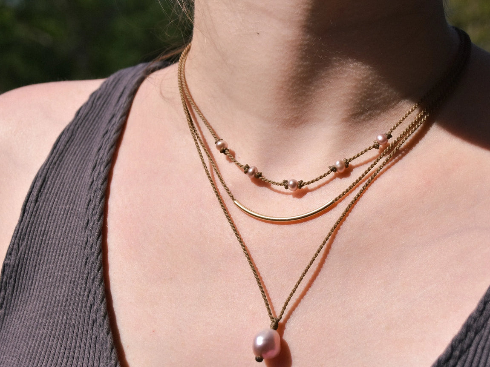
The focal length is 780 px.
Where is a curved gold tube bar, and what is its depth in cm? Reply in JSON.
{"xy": [283, 218], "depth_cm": 33.7}
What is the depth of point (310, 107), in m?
0.343
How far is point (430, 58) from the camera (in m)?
0.342
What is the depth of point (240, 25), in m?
0.337
